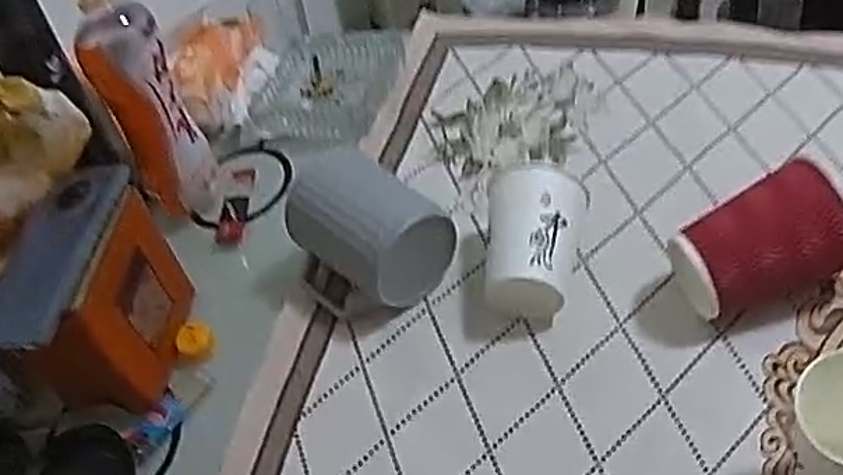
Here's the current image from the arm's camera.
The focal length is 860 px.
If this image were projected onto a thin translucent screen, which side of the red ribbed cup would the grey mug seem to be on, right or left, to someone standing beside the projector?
Left.

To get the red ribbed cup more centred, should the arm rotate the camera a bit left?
No.

